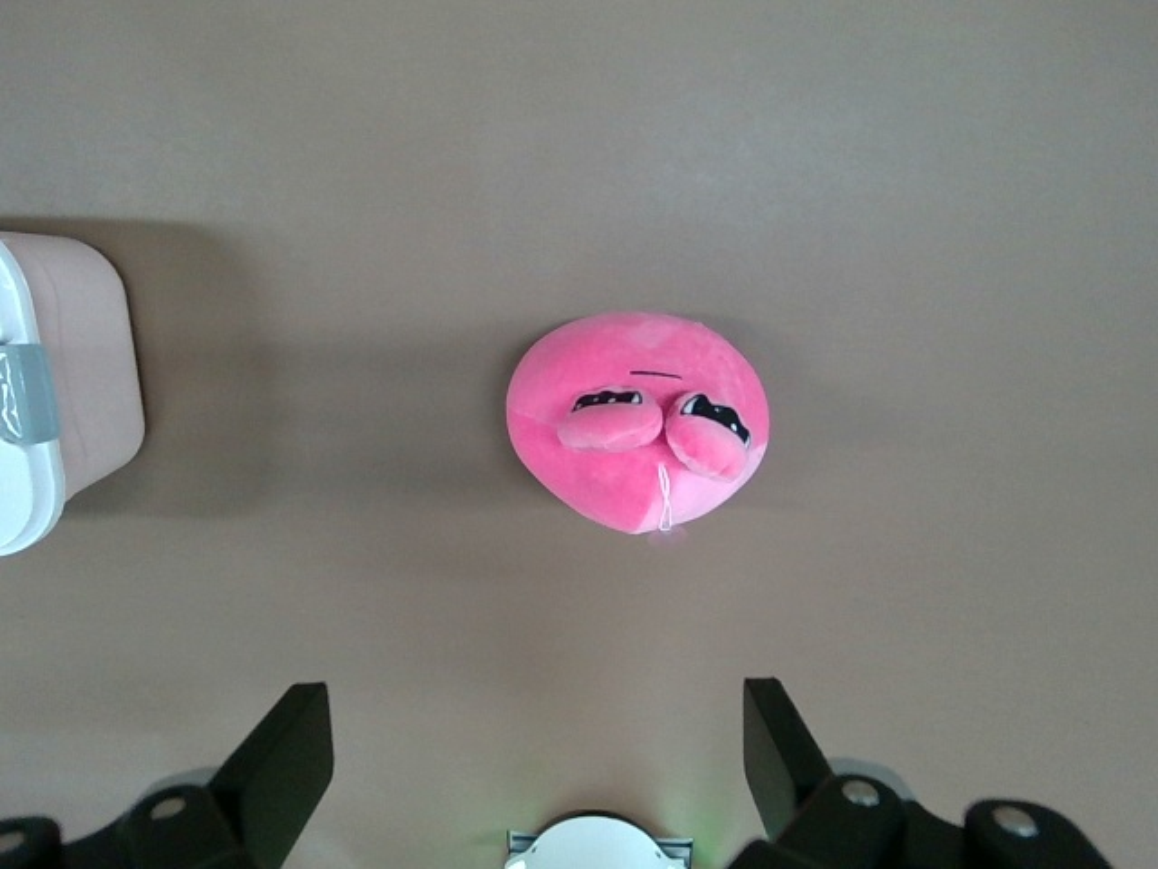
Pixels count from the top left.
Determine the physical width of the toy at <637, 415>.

16.8 centimetres

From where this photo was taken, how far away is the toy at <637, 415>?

40.0 centimetres

